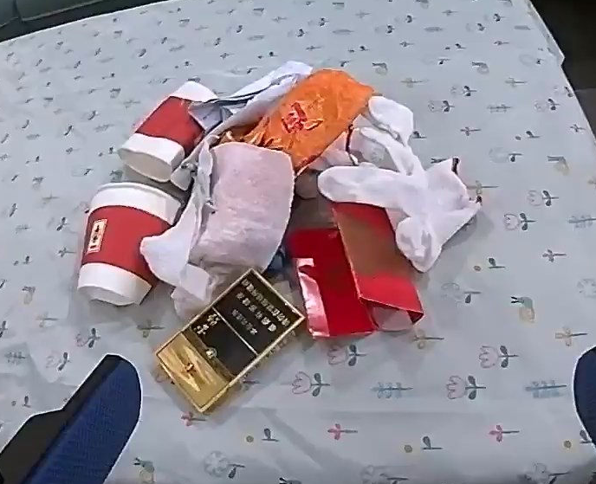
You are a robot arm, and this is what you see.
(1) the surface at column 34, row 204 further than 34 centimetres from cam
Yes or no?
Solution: yes
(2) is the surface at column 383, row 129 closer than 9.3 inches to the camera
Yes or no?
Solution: no
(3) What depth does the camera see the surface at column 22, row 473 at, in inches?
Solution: 2.9 inches
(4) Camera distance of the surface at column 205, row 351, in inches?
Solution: 13.6 inches
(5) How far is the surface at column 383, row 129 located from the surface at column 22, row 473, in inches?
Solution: 12.1 inches
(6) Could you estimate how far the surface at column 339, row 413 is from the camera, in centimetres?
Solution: 31.8 centimetres
